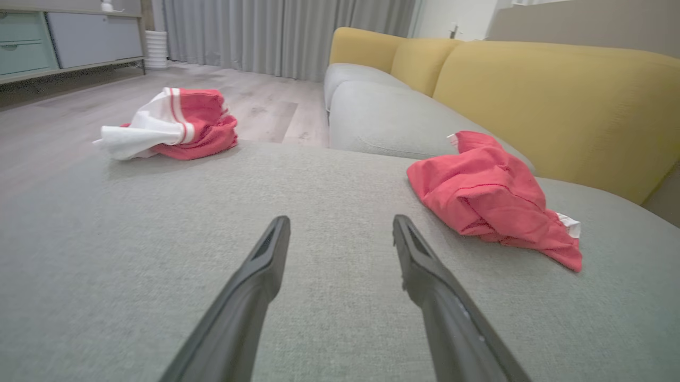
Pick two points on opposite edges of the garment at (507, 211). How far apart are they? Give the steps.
True span ≈ 19.0 cm
Edges: (439, 155), (578, 270)
Span in the image = √((578 - 439)² + (270 - 155)²) = 180 px
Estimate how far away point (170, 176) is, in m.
0.31
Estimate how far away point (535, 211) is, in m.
0.26
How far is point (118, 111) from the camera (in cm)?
148.5
